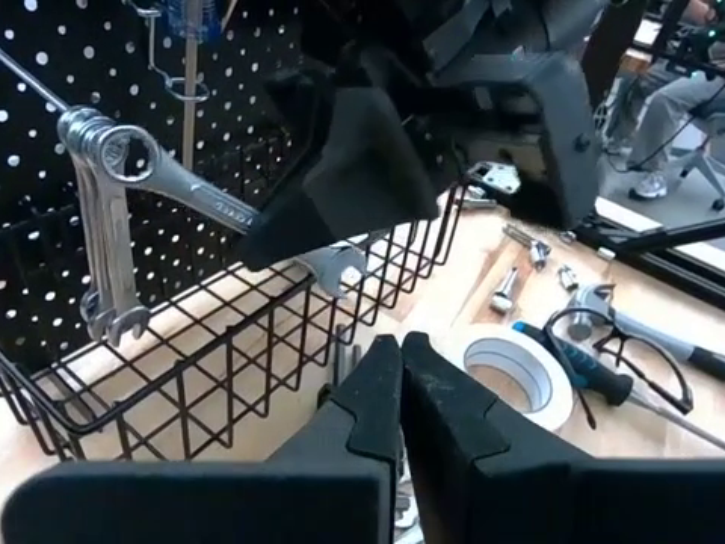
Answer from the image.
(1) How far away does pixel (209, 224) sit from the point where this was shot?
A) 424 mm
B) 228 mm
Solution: A
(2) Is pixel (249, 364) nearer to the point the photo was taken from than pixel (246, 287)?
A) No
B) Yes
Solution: B
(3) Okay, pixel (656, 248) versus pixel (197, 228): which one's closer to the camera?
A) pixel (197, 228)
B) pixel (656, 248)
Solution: A
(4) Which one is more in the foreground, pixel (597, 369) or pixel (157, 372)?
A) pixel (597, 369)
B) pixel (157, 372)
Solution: B
